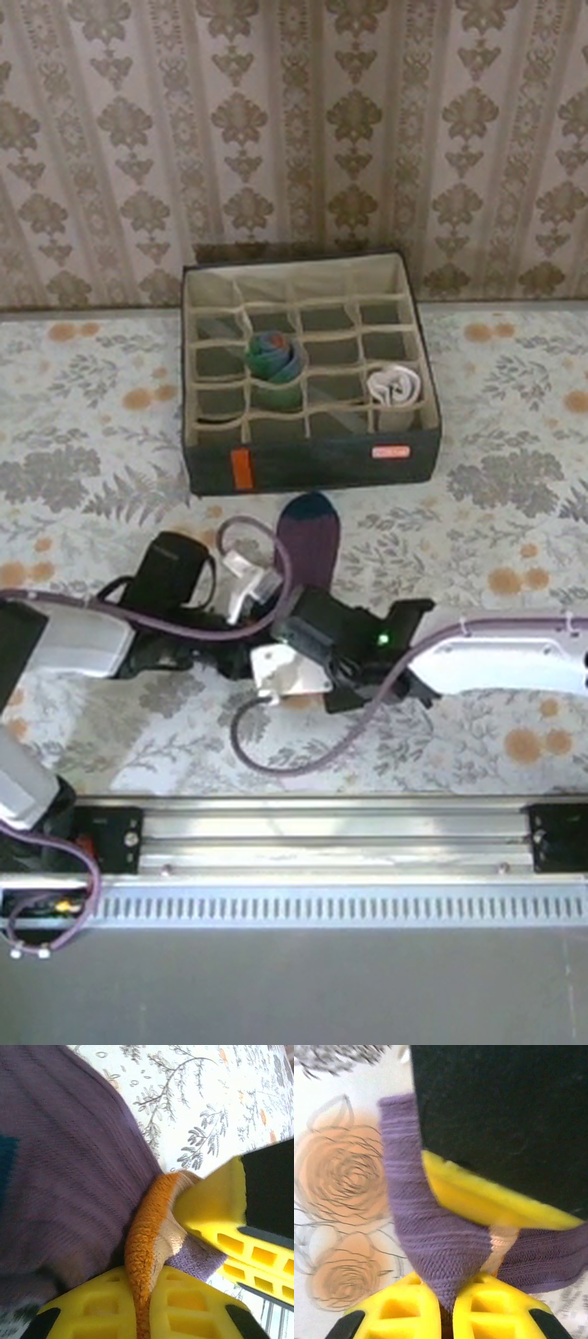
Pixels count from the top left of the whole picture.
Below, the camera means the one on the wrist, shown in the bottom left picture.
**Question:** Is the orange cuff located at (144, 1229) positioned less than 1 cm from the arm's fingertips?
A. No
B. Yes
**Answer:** A

